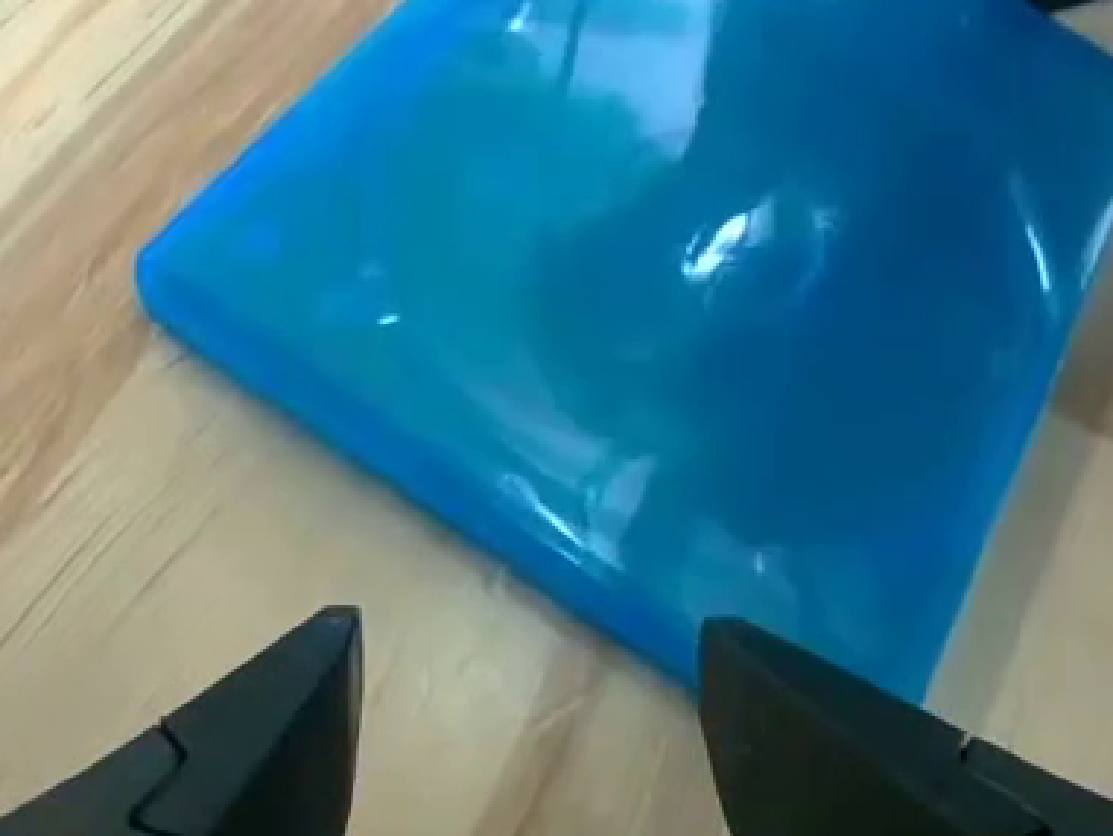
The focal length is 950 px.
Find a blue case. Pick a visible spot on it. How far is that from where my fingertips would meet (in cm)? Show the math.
Where the fingertips would meet: at (554, 663), depth ≈ 11.0 cm
Blue case: at (644, 255), depth ≈ 16.1 cm
Forward = object depth − fingertip depth = 16.1 − 11.0 = 5.1 cm
Right of the fingertips ≈ 2.0 cm
Down from the fingertips ≈ -6.0 cm
Total distance = √(forward² + right² + down²) = √(5.1² + 2.0² + (-6.0)²) = 8.1 cm
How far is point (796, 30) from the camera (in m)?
0.19
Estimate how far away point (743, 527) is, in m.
0.15
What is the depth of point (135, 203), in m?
0.15
